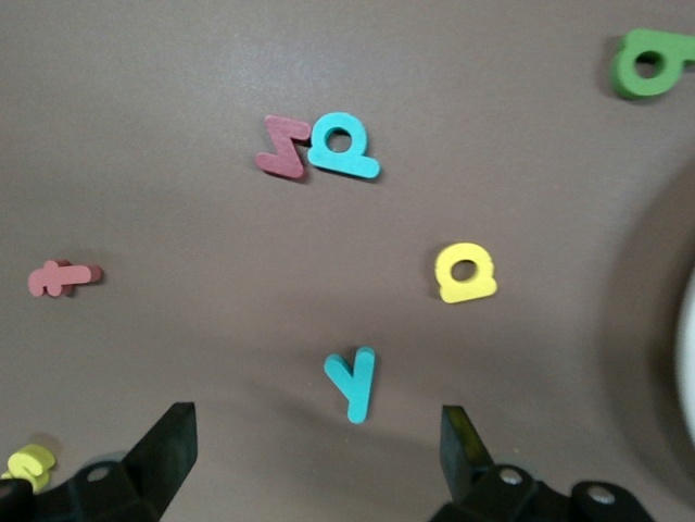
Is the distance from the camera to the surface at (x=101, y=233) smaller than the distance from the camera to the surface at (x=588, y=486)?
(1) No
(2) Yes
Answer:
1
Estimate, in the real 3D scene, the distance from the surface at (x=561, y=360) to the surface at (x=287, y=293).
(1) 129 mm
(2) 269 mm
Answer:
1
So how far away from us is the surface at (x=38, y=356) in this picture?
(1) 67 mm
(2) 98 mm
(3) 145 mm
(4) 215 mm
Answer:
4
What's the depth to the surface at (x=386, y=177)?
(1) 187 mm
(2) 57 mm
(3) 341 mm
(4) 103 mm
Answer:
1
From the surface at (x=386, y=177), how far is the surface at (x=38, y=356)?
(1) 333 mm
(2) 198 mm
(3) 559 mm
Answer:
2
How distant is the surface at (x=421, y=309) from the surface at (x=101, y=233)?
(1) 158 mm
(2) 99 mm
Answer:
1
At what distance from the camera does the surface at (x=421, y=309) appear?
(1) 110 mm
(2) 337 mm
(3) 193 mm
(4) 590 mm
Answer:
3
